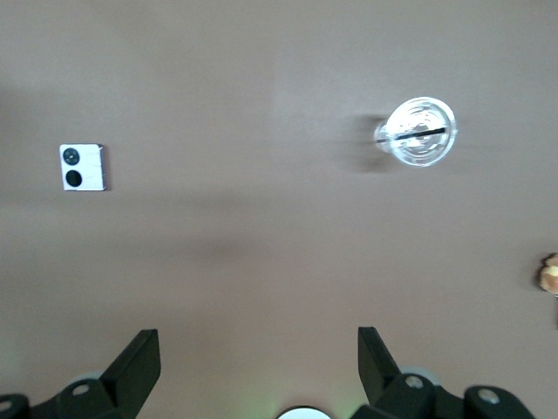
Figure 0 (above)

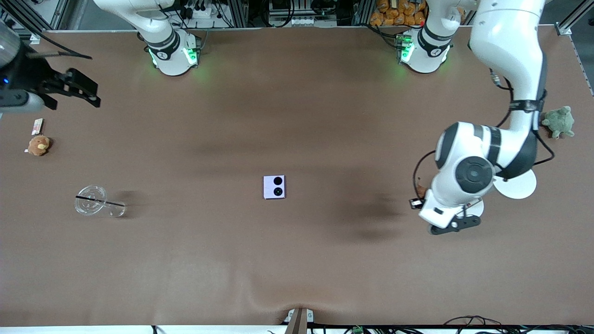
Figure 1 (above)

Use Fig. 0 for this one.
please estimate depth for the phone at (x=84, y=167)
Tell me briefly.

Approximately 615 millimetres.

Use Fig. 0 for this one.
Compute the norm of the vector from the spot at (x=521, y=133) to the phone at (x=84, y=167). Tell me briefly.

roughly 798 millimetres

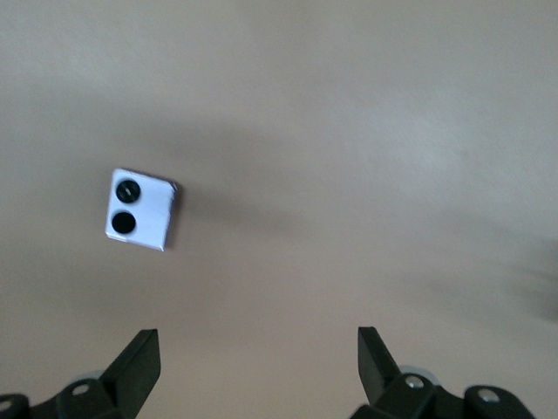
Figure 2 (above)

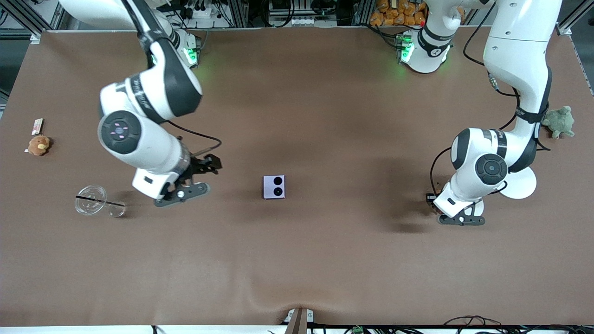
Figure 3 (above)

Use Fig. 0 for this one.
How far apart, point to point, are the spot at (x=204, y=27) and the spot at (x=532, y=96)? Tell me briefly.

I get 589 millimetres.

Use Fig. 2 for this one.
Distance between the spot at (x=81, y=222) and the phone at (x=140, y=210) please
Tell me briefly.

About 92 millimetres apart.

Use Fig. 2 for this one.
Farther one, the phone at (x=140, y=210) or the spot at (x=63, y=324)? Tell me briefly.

The spot at (x=63, y=324), by depth.

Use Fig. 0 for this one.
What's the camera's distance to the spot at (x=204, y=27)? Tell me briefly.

583 millimetres or so.

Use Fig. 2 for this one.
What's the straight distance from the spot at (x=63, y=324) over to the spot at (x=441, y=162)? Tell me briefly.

Roughly 533 millimetres.

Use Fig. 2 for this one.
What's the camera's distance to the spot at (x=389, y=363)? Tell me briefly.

Somewhere near 117 millimetres.

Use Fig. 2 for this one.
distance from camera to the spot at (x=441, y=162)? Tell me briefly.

I'd say 382 millimetres.

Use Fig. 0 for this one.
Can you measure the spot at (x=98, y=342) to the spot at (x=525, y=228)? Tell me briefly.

I get 885 millimetres.

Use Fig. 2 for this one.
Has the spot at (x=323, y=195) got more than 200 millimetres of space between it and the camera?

Yes.

